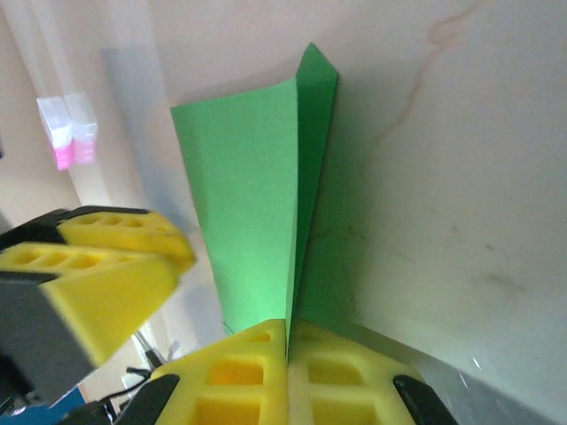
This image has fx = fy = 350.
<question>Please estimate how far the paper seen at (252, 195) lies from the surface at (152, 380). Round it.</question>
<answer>Estimated: 6 cm.</answer>
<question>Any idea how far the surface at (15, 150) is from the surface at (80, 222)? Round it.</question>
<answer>About 58 cm, straight-line.</answer>
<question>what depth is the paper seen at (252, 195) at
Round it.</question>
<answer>Its depth is about 10 cm.</answer>
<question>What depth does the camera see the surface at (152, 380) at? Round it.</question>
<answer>Looks like 6 cm.</answer>
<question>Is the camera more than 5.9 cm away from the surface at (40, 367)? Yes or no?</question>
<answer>yes</answer>
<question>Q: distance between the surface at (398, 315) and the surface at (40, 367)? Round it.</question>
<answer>About 12 cm apart.</answer>
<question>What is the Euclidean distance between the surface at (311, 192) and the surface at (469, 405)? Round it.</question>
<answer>It's about 6 cm.</answer>
